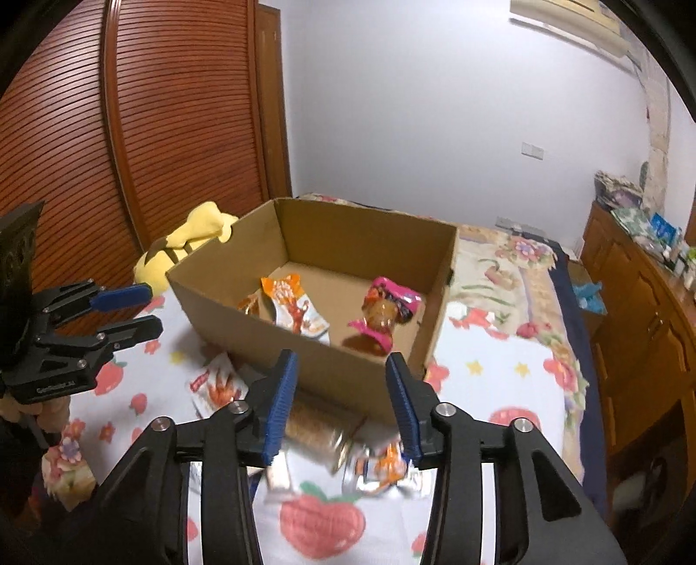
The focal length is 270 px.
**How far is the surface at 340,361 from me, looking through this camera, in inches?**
Approx. 7.8 in.

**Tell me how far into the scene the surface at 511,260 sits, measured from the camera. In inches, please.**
Approx. 39.2 in.

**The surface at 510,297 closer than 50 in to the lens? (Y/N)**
Y.

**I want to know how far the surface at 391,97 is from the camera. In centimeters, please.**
Approx. 152.9 cm.

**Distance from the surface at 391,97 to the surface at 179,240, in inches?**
Approx. 67.2 in.

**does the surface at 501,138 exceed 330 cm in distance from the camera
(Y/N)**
N.

